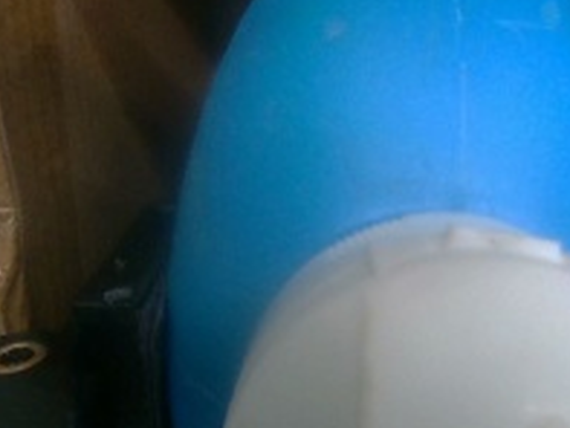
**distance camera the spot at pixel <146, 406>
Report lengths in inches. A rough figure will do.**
3 in

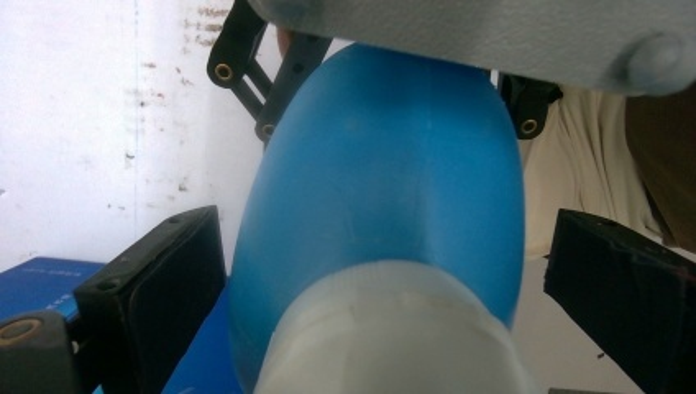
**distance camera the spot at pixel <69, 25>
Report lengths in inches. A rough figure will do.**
11 in

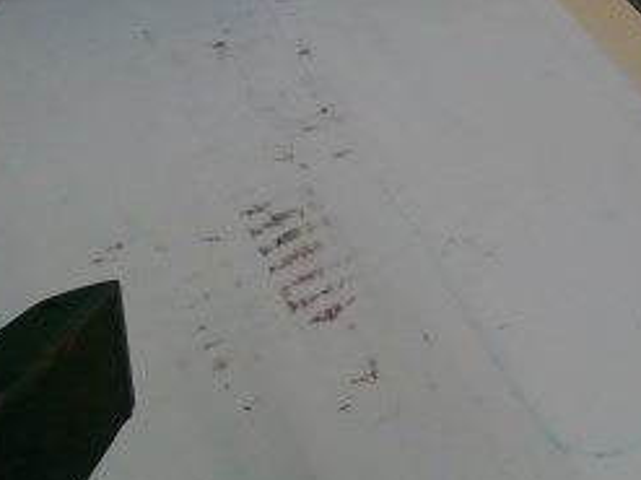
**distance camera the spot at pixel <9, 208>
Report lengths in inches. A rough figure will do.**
11 in

